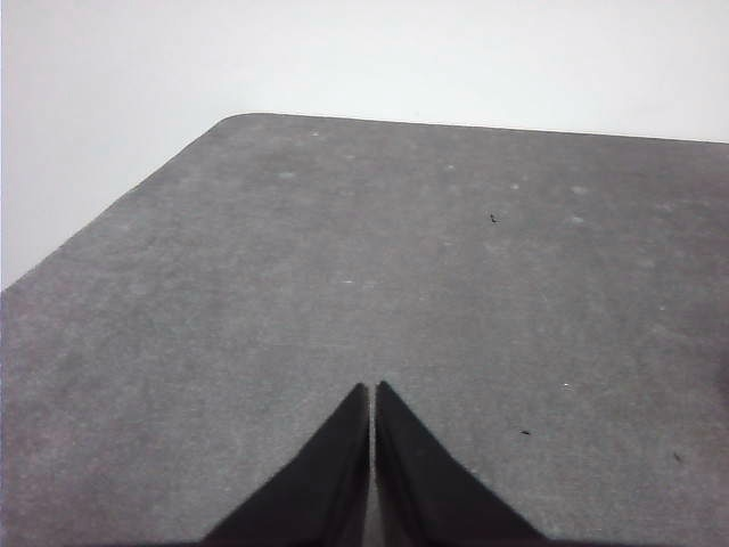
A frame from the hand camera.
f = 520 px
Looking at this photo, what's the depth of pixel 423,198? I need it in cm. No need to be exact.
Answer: Maybe 50 centimeters.
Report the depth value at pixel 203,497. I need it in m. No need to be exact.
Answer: About 0.23 meters from the camera.
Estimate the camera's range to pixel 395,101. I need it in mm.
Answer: The depth is 682 millimeters.
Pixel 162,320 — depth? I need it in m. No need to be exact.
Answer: 0.33 meters, roughly.
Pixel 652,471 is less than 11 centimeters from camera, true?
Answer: no
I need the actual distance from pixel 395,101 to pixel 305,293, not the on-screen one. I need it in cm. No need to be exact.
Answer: Close to 41 centimeters.
